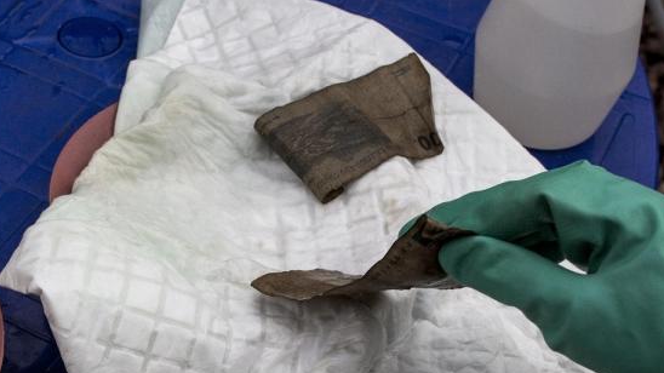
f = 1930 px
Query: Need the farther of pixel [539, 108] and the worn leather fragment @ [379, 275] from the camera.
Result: pixel [539, 108]
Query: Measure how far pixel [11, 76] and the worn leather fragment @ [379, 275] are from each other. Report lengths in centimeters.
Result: 35.7 cm
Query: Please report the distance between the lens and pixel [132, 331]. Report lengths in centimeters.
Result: 106.5 cm
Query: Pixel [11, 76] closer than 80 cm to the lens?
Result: no
